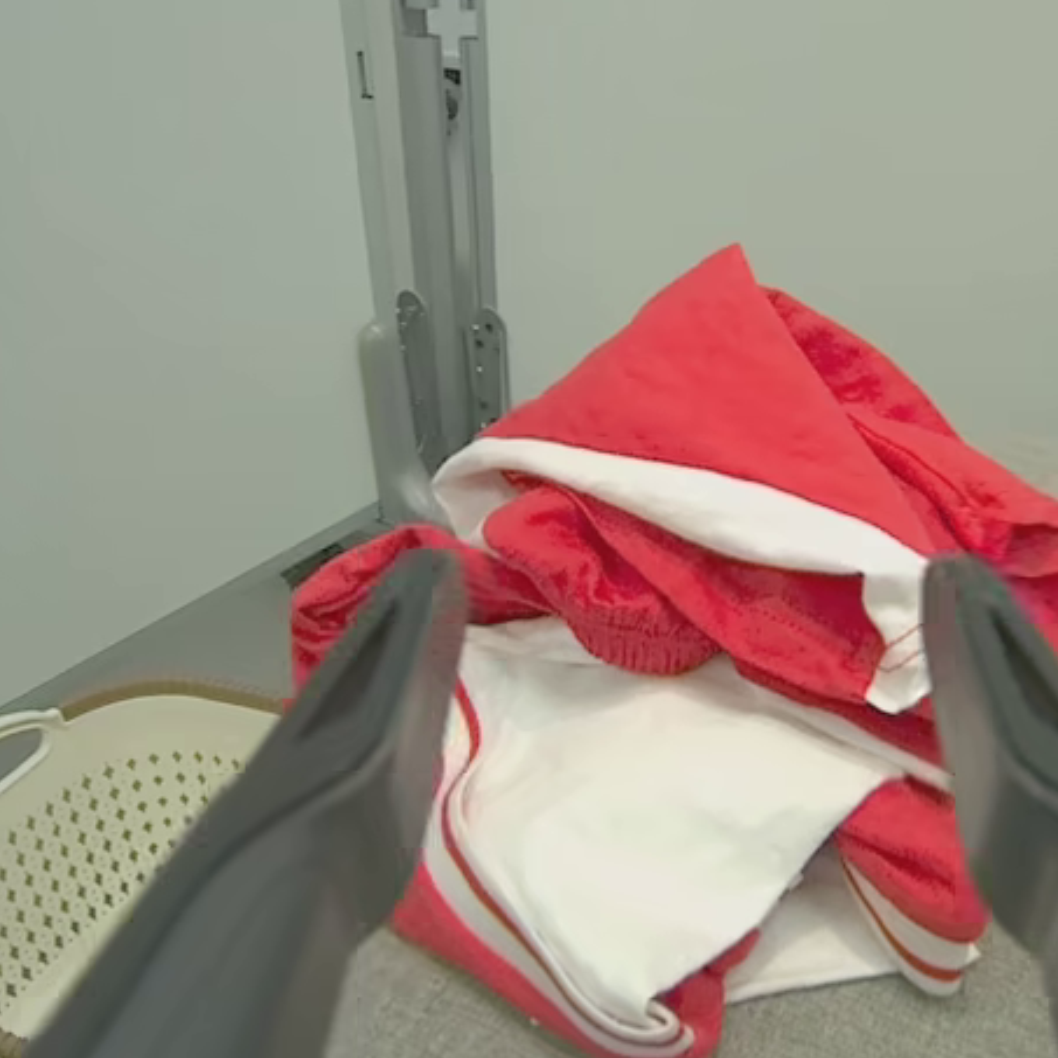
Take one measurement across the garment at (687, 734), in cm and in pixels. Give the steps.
True size ≈ 20.3 cm
Edge pixels: (424, 945), (1012, 476)
Size in the image = √((1012 − 424)² + (945 − 476)²) = 752 px
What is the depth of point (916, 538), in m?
0.276
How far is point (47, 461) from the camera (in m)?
0.766
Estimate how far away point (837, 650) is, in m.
0.268
